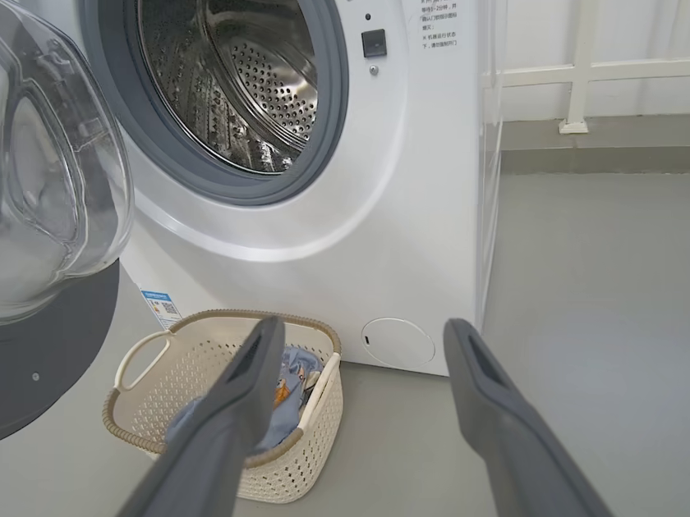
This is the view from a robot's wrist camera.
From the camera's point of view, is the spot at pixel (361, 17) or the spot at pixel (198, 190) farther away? The spot at pixel (198, 190).
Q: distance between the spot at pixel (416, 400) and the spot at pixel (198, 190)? 41.6 centimetres.
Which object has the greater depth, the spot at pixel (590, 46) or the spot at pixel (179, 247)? The spot at pixel (590, 46).
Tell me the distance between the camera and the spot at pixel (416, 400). 57.6 centimetres.
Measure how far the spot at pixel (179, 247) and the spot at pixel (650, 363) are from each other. 68.6 centimetres.
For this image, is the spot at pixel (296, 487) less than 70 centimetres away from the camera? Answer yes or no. Yes.
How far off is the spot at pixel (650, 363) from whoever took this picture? 55.1 centimetres.
